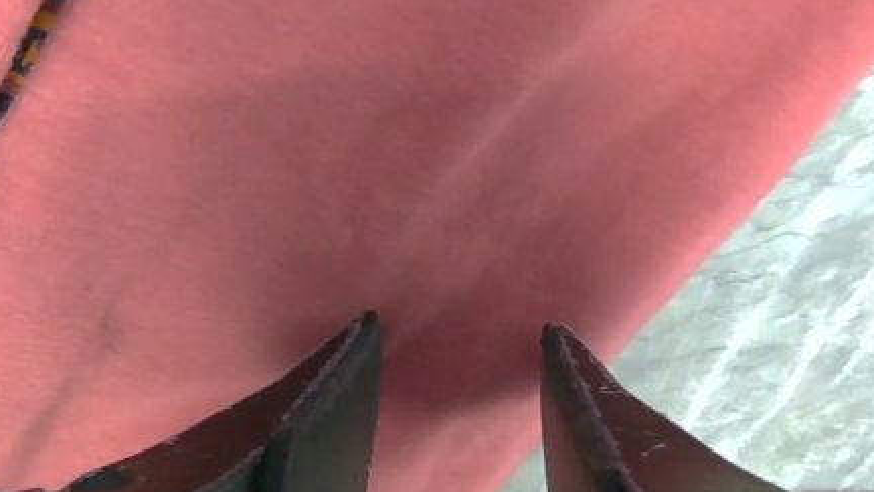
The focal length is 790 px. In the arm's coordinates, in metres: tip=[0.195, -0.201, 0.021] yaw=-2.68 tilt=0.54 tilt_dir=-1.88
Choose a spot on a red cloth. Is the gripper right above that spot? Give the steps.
Red cloth: pixel (450, 41)
Spot straight below the gripper: (451, 325)
Gap right in the image: about 0.002 m
Gap up in the image: about 0.055 m
Image right, in the arm's axes = (cos(yaw), sin(yaw)) = (cos(-2.68), sin(-2.68)) = (-0.895, -0.445)
Image up, in the arm's axes = (-sin(yaw), cos(yaw)) = (0.445, -0.895)
Move = gap right * image right + gap up * image up = 0.002 * (-0.895, -0.445) + 0.055 * (0.445, -0.895) = (0.023, -0.050) m
Target = tip + move = (0.195, -0.201) + (0.023, -0.050) = (0.218, -0.251) m
Length of the move = sqrt(0.023^2 + (-0.050)^2) = 0.055 m
Lined up (within 0.02 m)? 0.055 >= 0.02, so no
